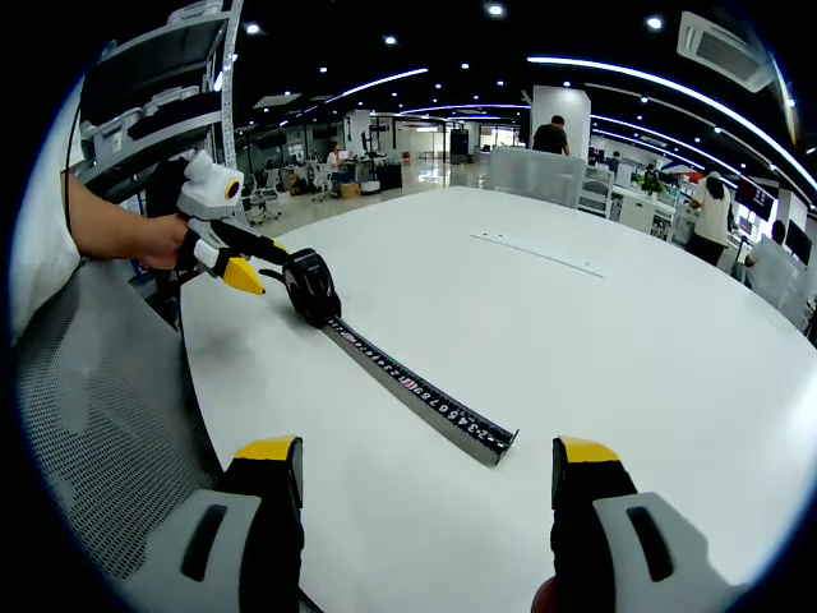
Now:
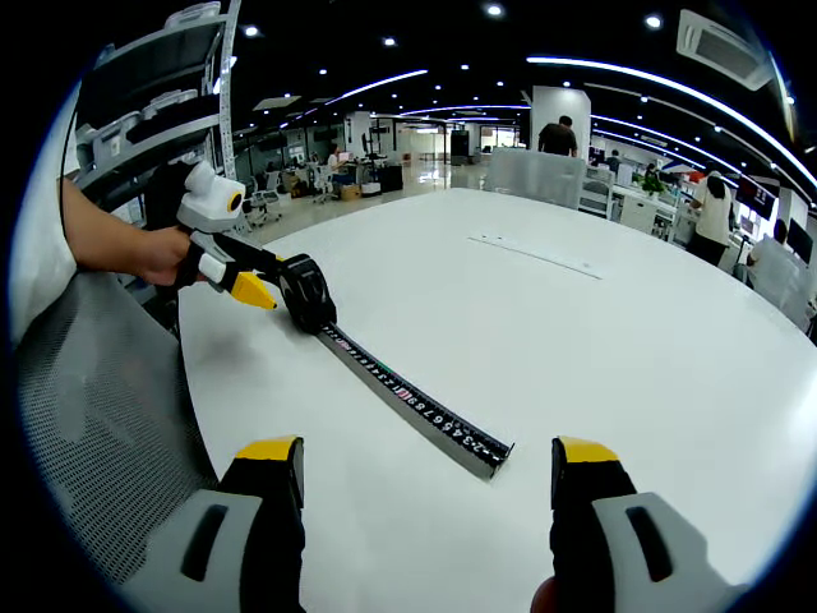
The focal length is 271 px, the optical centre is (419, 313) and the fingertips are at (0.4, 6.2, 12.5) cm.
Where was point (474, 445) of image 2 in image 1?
[479, 433]
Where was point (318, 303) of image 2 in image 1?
[323, 297]
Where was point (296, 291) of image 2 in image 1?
[302, 285]
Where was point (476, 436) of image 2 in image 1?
[481, 423]
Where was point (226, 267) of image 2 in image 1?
[219, 253]
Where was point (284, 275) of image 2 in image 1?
[289, 268]
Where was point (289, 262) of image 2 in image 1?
[295, 256]
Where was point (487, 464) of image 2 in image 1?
[492, 450]
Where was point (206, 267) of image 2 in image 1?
[200, 253]
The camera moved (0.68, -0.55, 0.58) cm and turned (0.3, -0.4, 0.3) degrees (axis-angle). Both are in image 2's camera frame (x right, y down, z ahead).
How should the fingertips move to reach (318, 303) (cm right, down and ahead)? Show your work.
In image 1: (323, 297)
Lens distortion: small
With the camera's turn undone = (323, 297) rotated by (-0.3, 0.4, -0.3) degrees = (325, 299)
Disparity in x = 325 - 318 = 7 px, too small to triangulate
Depth by eye ~ 30.0 cm
Right of the camera ~ -11.7 cm
Down from the camera ~ -1.2 cm
From the fingertips = (right, down, depth) - fingertips = (-11.7, -1.2, 30.0) - (0.4, 6.2, 12.5) = (-12.1, -7.4, 17.5) cm
Is that point where the fingertips would close? no
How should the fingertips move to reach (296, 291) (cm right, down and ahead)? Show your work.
In image 1: (302, 285)
Lens distortion: small
With the camera's turn undone = (302, 285) rotated by (-0.3, 0.4, -0.3) degrees = (304, 287)
Disparity in x = 304 - 296 = 8 px, too small to triangulate
Depth by eye ~ 29.0 cm
Right of the camera ~ -14.1 cm
Down from the camera ~ -2.5 cm
From the fingertips = (right, down, depth) - fingertips = (-14.1, -2.5, 29.0) - (0.4, 6.2, 12.5) = (-14.5, -8.7, 16.5) cm
Is that point where the fingertips would close? no
